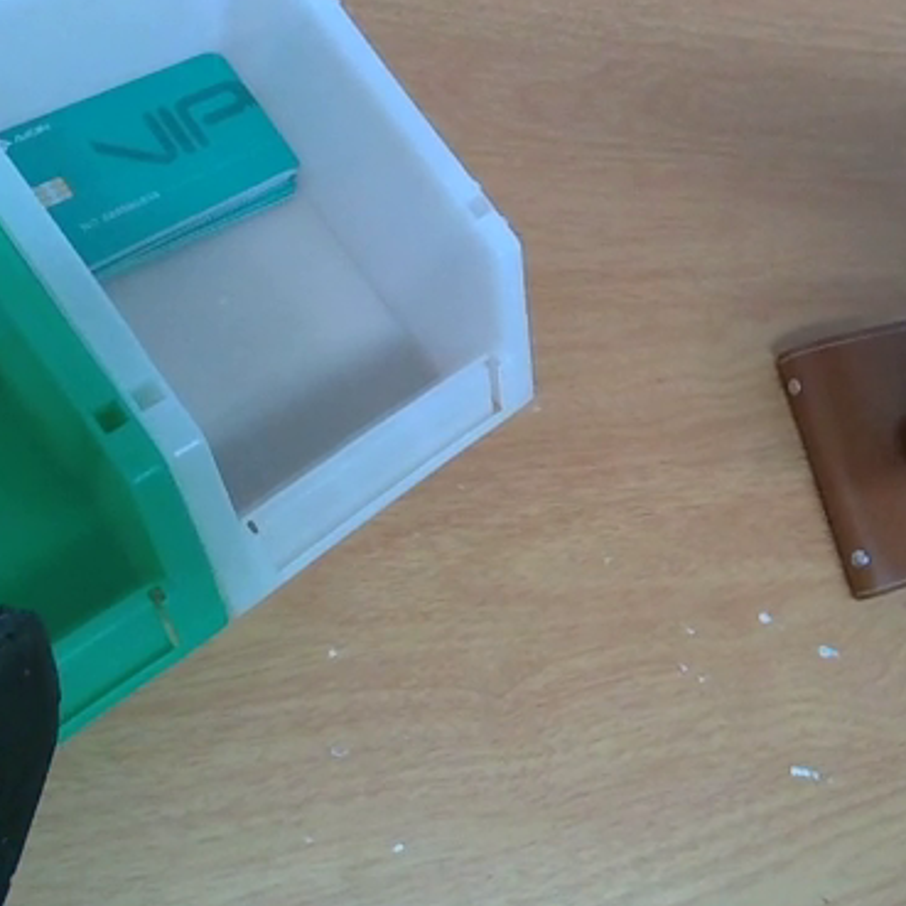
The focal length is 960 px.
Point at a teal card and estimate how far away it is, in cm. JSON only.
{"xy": [141, 168], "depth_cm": 31.7}
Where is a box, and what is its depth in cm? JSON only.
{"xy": [337, 344], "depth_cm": 34.0}
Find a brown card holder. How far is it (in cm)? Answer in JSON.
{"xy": [865, 389], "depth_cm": 40.7}
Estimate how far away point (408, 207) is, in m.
0.307
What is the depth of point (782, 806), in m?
0.340
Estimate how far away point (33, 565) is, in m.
0.279
